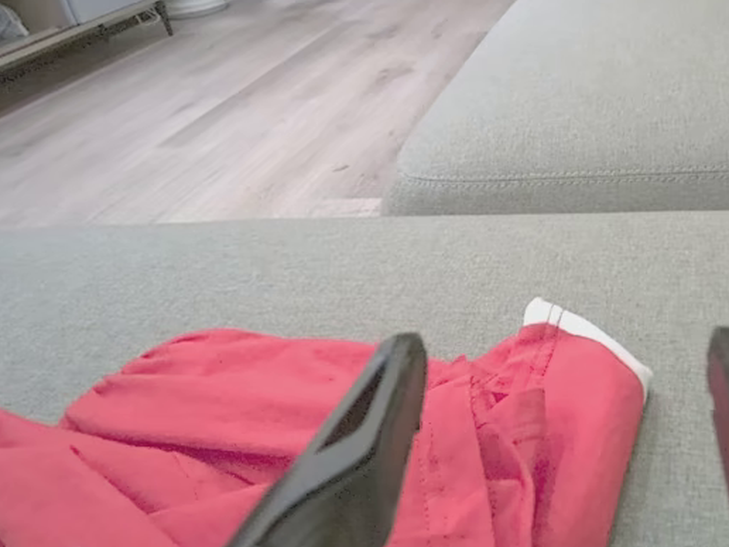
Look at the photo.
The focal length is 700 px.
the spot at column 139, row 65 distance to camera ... 283 centimetres
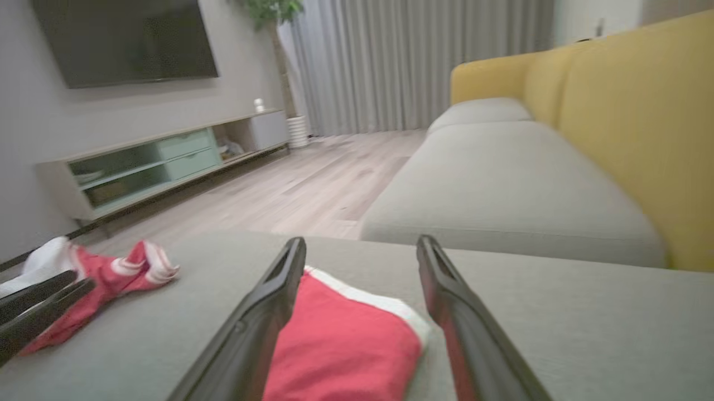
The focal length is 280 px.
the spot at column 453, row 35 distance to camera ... 299 centimetres
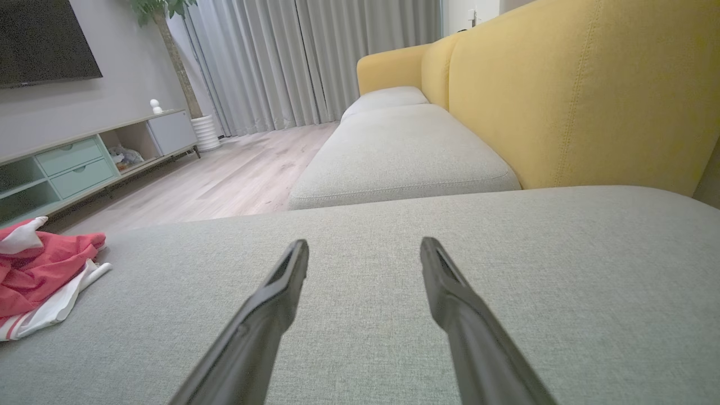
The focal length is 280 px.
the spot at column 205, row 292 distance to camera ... 32 centimetres
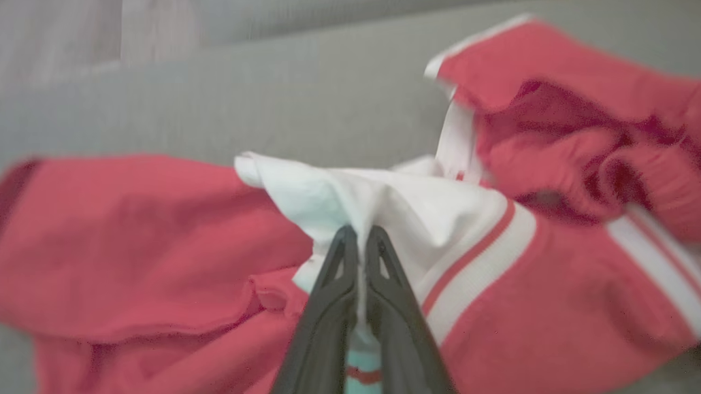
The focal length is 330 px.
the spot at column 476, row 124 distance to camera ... 19 centimetres
